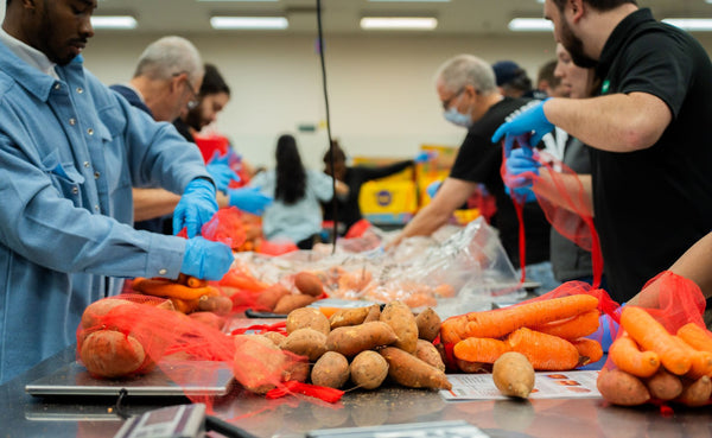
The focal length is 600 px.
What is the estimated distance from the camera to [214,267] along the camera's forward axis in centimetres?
145

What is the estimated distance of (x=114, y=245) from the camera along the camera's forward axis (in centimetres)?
140

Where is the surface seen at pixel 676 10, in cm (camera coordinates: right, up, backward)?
(424, 276, -791)

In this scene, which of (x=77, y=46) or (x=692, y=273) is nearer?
(x=692, y=273)

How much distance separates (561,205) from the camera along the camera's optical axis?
191 centimetres

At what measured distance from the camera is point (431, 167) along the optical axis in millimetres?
6469

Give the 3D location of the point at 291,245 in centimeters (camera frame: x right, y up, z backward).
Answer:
(-35, -14, -326)

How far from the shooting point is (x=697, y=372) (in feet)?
2.90

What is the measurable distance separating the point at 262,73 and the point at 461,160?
22.3 feet

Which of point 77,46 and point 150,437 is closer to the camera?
point 150,437

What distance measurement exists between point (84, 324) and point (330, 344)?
1.44 ft

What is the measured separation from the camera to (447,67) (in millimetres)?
3191

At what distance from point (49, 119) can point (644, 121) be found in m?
1.50

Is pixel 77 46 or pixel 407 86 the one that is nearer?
pixel 77 46

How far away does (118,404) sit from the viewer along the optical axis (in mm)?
902

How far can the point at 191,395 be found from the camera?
0.92m

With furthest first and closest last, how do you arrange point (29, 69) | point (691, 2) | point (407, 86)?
point (407, 86) → point (691, 2) → point (29, 69)

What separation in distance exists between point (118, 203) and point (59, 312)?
47 centimetres

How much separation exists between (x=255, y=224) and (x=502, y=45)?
19.5ft

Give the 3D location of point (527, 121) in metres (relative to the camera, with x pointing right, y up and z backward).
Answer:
(0.53, 0.30, -1.83)

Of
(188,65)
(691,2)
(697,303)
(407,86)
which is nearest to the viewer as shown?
(697,303)

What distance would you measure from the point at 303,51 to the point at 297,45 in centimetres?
13

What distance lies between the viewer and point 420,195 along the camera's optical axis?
6.52 metres
